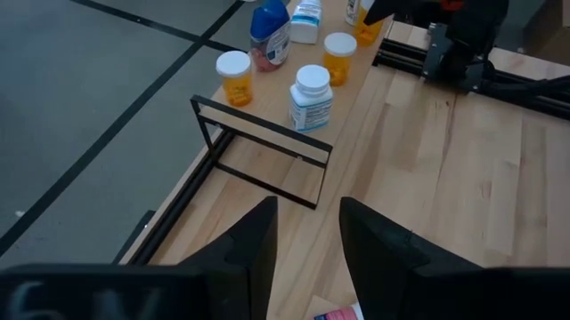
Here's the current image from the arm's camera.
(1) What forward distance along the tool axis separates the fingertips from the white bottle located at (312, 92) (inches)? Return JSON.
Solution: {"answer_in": 9.8}
